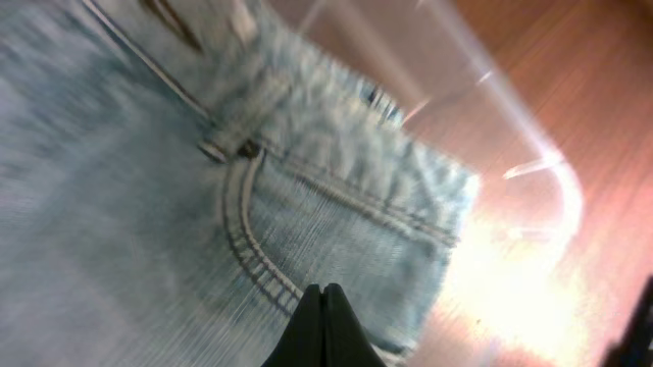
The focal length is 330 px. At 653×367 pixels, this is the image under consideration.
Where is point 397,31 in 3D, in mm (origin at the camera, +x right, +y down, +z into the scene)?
(68, -149, 321)

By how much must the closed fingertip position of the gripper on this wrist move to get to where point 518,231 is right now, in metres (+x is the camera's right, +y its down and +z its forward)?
(0.193, 0.014, 0.234)

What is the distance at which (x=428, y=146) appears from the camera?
0.309 meters

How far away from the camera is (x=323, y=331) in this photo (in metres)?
0.072

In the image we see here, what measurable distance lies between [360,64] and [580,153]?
0.940ft

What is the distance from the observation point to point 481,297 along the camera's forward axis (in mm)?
300

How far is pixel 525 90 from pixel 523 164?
0.089m

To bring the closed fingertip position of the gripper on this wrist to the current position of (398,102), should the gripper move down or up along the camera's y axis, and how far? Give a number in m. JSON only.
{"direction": "up", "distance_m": 0.109}

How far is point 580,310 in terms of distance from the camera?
0.339 meters

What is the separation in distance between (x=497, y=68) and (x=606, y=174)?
7.49 inches

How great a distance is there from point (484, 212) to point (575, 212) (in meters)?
0.131

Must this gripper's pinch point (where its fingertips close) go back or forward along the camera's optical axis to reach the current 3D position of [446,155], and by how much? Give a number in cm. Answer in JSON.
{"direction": "forward", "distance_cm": 21.9}

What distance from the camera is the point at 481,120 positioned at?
13.28 inches

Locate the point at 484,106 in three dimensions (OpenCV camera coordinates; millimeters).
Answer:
(163, -80, 342)

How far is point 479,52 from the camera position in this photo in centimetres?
35.4

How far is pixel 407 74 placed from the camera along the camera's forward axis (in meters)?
0.316

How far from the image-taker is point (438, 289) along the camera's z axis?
28.5 centimetres

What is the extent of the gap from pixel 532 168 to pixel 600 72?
19.9cm

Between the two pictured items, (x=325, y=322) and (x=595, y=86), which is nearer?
(x=325, y=322)

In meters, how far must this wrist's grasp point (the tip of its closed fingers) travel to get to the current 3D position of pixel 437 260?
0.219

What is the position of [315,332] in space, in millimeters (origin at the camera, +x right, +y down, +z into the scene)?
(-2, 30, 67)

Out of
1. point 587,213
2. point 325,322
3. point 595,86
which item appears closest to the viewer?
point 325,322

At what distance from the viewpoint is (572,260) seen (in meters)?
0.348

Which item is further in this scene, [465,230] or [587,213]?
[587,213]

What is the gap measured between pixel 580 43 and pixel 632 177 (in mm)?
182

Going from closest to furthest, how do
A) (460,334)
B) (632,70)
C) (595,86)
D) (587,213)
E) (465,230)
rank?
(460,334) → (465,230) → (587,213) → (595,86) → (632,70)

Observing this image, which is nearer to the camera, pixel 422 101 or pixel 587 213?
pixel 422 101
